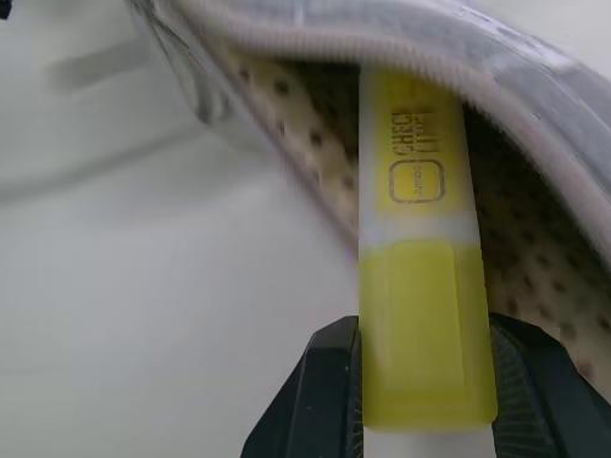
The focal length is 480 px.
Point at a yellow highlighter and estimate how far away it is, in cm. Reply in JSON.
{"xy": [428, 376], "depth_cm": 8.3}
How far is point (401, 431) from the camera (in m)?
0.082
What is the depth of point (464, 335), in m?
0.085
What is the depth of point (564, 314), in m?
0.106
